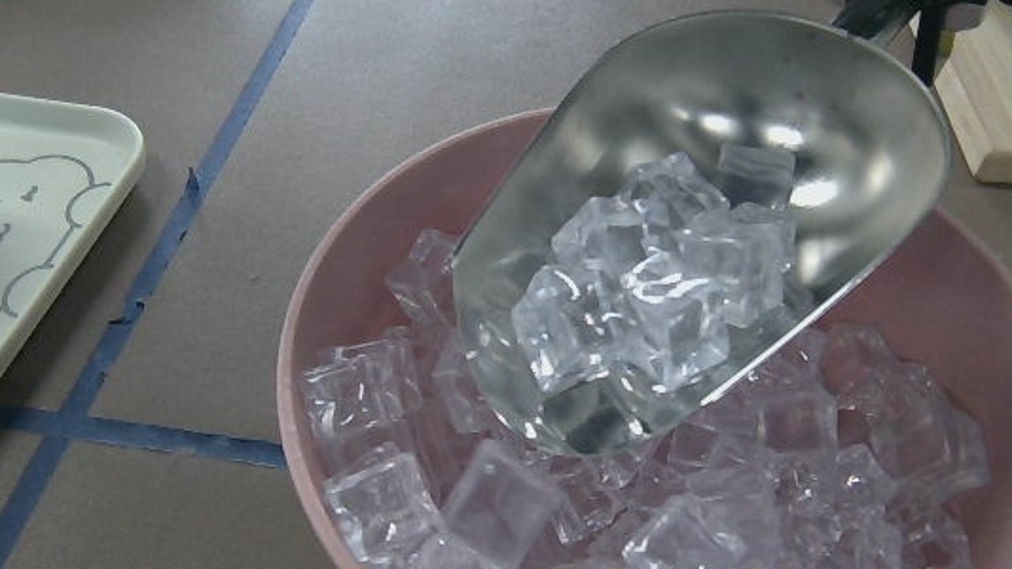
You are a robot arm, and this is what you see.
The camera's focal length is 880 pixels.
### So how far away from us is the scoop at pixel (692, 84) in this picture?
~254 millimetres

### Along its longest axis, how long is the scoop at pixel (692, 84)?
~145 millimetres

